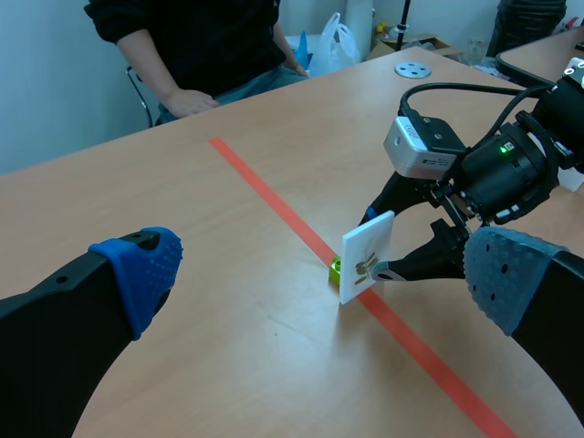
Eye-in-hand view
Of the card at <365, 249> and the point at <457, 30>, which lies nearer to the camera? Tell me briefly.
The card at <365, 249> is in front.
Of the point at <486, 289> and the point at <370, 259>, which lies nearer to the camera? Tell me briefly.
The point at <486, 289> is in front.
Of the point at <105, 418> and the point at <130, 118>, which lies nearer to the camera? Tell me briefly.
The point at <105, 418> is in front.
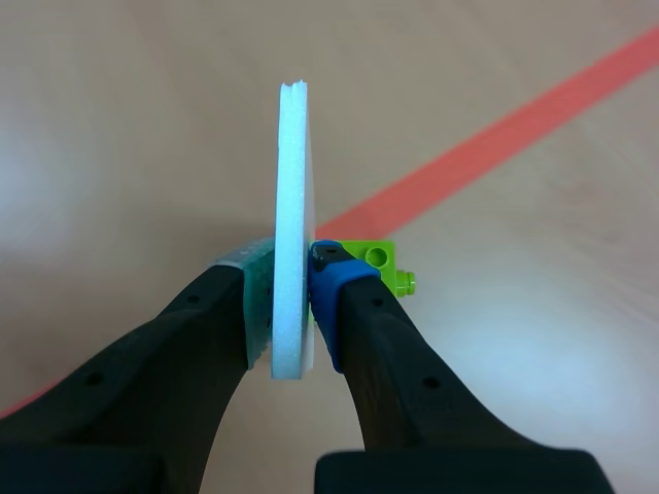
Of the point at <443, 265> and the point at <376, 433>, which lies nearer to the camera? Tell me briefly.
The point at <376, 433> is in front.
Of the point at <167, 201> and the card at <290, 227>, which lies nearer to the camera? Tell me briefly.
The card at <290, 227> is in front.
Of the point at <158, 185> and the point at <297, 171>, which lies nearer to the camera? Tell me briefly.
The point at <297, 171> is in front.
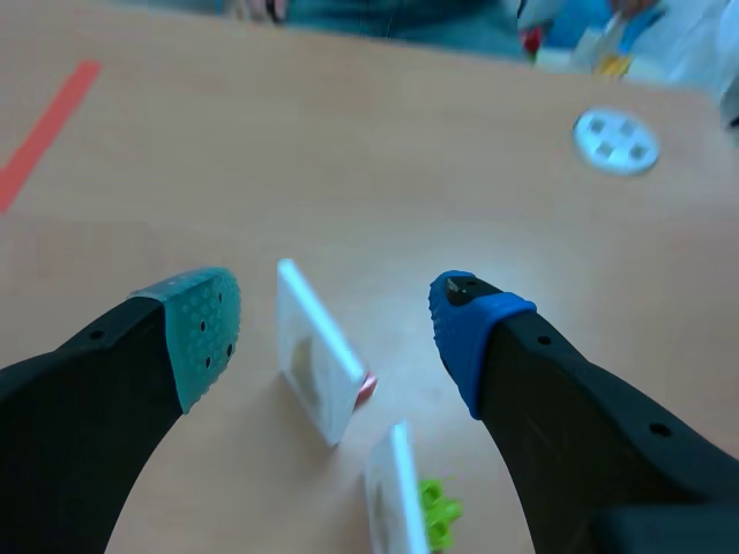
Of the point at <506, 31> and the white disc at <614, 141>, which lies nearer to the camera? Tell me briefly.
The white disc at <614, 141> is in front.
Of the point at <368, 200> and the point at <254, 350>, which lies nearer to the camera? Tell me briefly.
The point at <254, 350> is in front.
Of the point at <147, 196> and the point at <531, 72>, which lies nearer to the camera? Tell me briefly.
The point at <147, 196> is in front.
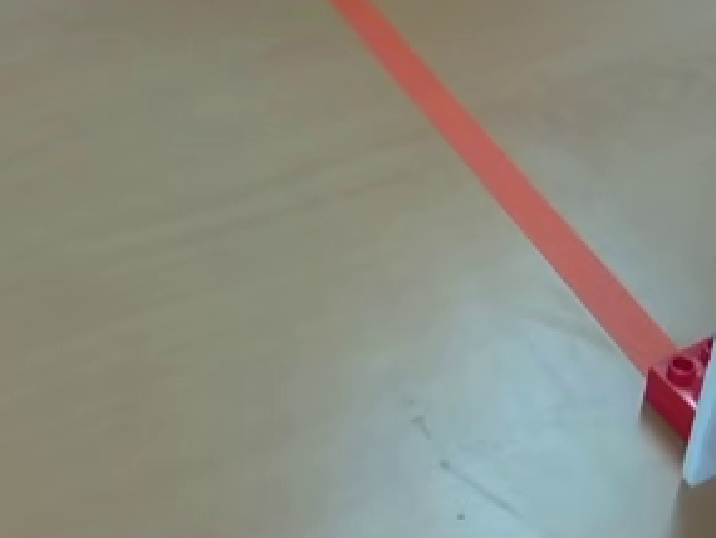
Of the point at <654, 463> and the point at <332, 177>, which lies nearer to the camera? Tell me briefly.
The point at <654, 463> is in front.
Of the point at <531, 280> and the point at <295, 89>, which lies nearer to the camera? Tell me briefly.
The point at <531, 280> is in front.
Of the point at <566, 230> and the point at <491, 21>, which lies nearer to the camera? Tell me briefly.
The point at <566, 230> is in front.
